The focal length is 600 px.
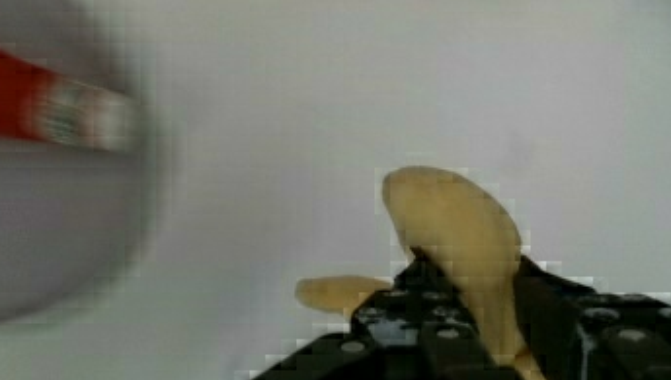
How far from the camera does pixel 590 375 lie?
0.119 metres

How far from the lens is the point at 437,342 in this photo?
109 millimetres

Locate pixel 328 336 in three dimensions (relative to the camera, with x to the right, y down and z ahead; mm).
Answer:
(-1, 27, 113)

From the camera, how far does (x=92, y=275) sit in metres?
0.376

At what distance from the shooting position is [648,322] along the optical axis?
0.120m

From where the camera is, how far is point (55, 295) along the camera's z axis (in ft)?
1.236

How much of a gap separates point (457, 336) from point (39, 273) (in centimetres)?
32.8

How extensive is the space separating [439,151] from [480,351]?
26.4cm

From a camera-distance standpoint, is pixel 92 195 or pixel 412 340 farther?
pixel 92 195

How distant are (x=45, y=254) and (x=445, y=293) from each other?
0.306 meters

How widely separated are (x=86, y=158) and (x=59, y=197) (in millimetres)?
28

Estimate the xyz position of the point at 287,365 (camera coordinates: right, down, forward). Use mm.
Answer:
(-8, 30, 104)

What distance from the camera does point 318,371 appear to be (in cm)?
10.1

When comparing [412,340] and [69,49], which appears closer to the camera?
[412,340]

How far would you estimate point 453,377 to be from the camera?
0.089 meters

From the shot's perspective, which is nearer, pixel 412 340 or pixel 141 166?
pixel 412 340

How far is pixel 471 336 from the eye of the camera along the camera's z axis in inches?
4.50

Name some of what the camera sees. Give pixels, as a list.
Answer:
- white table (328,75)
- pale banana (451,228)
